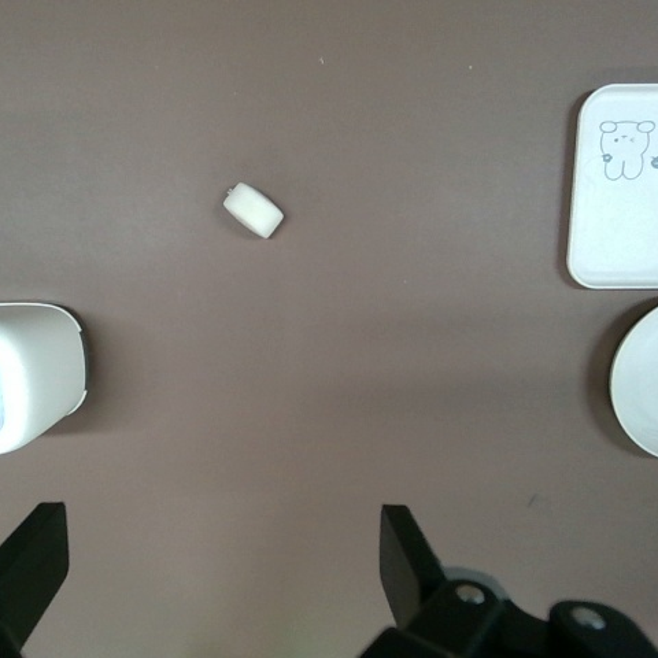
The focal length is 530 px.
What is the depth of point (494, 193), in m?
0.598
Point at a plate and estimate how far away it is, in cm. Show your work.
Location: (653, 359)
Edge pixels: (650, 313), (650, 453)
Apparent span = 453 - 313 = 140 px
Physical span: about 16.3 cm
Distance from the camera = focal length * physical span / apparent span = 530 * 16.3 / 140 = 61.7 cm
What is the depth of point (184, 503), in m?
0.650
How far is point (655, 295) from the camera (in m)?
0.611
